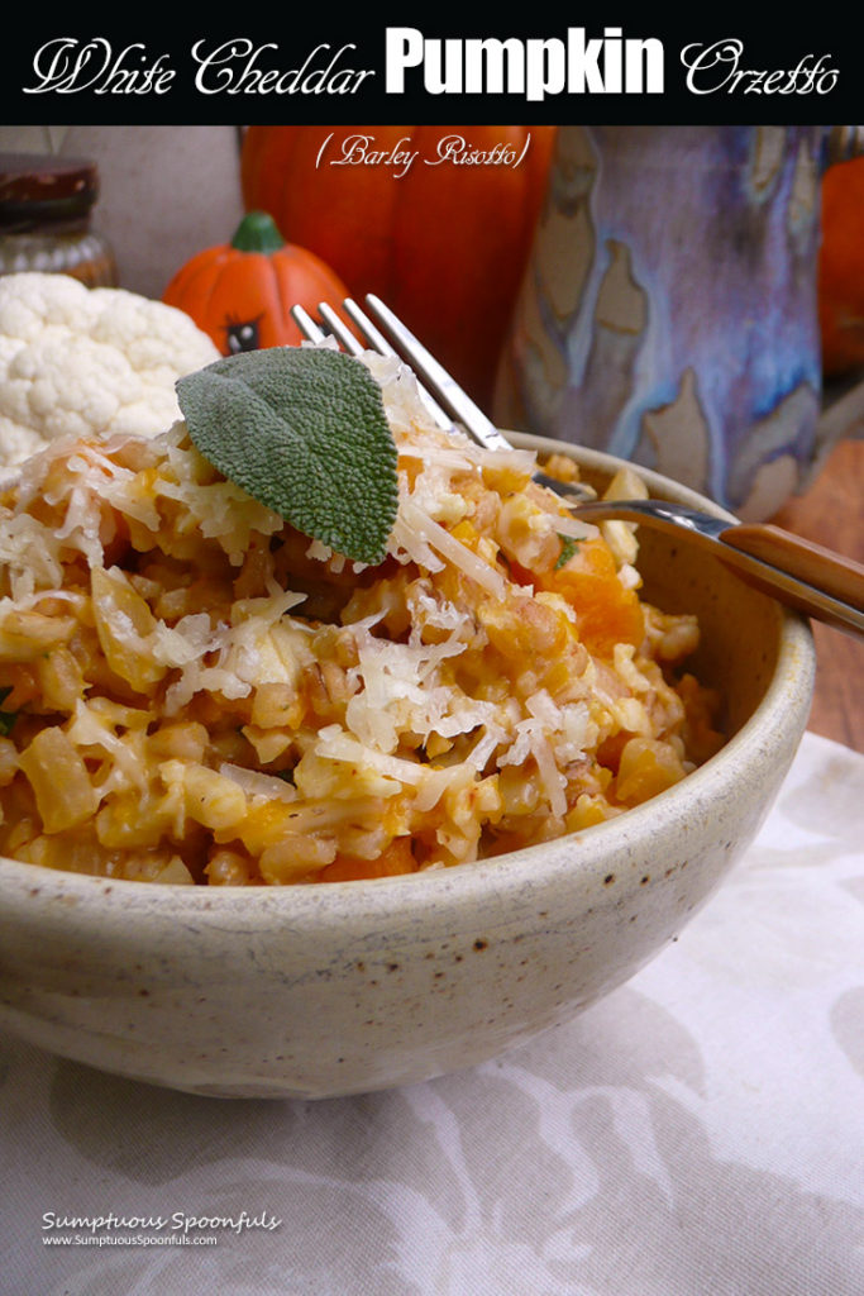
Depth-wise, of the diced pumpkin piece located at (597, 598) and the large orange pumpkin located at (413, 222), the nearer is the diced pumpkin piece.
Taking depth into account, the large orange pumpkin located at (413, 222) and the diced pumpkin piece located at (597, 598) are 30.1 centimeters apart.
